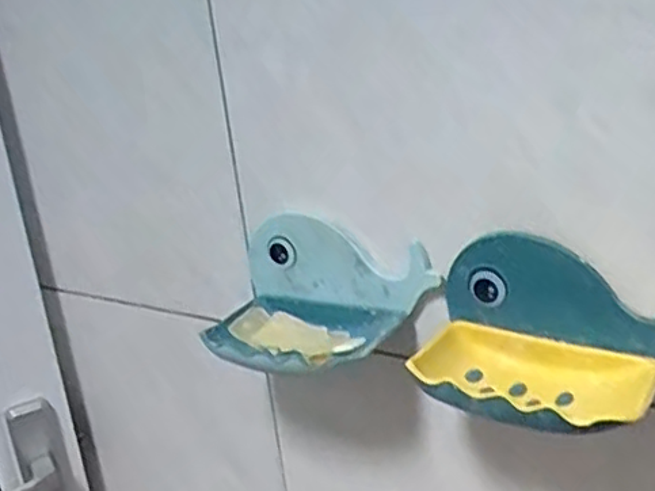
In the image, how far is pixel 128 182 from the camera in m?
0.781

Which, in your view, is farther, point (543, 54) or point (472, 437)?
point (472, 437)

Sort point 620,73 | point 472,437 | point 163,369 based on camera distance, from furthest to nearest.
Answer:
point 163,369 → point 472,437 → point 620,73

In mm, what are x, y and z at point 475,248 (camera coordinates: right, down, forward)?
(90, 2, 461)

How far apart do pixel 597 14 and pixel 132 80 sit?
375 millimetres

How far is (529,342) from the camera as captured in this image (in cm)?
45.1

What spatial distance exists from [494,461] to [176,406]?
363mm

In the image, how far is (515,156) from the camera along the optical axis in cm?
44.4

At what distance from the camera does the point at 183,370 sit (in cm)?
72.9

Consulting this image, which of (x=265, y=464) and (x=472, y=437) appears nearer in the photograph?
(x=472, y=437)

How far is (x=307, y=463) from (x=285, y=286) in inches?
6.34

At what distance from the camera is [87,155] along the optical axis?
0.674 metres

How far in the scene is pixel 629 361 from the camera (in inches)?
16.55

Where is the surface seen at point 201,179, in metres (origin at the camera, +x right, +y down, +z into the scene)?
(-0.141, -0.074, 0.861)

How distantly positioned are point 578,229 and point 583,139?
0.165 feet

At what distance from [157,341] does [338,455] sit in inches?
8.30

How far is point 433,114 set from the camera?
476mm

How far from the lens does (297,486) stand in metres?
0.648

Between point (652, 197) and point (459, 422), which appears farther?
point (459, 422)

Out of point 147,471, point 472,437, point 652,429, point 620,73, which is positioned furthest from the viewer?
point 147,471

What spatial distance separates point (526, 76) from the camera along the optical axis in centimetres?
42.3

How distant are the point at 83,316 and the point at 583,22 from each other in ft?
1.757

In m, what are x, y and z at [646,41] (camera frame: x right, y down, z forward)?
(0.158, -0.101, 0.372)
